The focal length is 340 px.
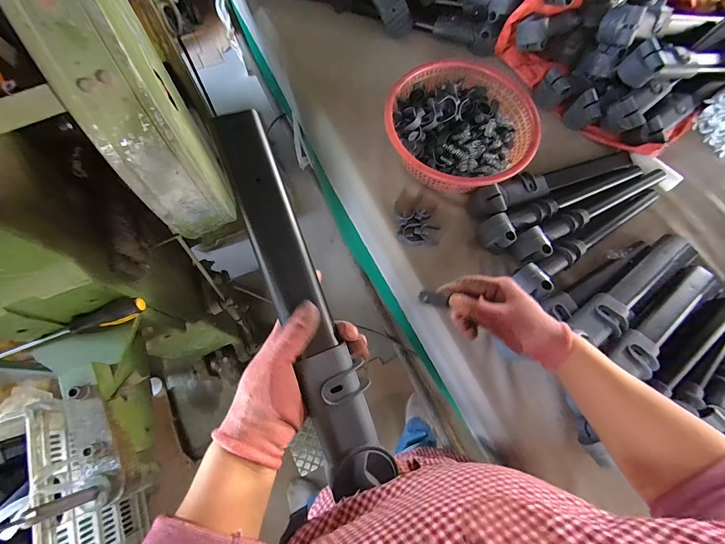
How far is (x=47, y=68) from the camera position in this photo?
30.3cm

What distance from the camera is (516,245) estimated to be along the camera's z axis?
25.42 inches

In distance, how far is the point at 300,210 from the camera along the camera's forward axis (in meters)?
1.555

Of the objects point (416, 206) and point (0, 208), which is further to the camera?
point (416, 206)

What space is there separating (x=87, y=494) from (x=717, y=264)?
114.2cm

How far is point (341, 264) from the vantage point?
4.803 ft

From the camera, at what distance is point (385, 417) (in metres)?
1.267

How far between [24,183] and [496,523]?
0.592m

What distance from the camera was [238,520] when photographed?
0.847 feet

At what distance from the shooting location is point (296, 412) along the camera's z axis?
0.300 m

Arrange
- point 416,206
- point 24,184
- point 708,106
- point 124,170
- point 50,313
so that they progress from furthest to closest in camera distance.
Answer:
point 708,106
point 416,206
point 50,313
point 24,184
point 124,170

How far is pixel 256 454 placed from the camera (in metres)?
0.279

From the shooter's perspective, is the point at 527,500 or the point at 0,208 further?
the point at 0,208

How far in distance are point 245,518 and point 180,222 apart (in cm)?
35.6

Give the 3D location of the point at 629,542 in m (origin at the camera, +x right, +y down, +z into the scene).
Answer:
(0.138, 0.140, 0.174)

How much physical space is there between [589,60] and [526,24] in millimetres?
171

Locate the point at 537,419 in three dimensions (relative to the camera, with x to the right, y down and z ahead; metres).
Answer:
(0.296, 0.249, 0.568)

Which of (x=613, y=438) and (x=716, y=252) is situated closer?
(x=613, y=438)

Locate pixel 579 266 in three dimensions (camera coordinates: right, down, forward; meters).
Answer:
(0.431, -0.011, 0.667)

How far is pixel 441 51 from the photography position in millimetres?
867

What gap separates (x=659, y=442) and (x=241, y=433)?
0.381 m

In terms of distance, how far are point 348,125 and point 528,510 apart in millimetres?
728

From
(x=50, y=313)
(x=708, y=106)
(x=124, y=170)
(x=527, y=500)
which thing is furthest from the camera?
(x=708, y=106)
